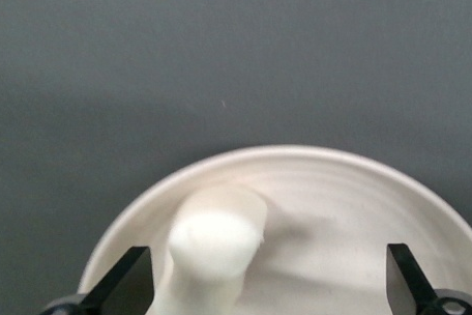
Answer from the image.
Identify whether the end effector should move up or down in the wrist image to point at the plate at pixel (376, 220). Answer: up
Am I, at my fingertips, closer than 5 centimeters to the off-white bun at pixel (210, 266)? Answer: yes
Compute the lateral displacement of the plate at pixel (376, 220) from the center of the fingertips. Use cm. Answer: right by 4.8 centimeters
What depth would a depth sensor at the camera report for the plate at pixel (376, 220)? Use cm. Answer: around 18.9 centimeters
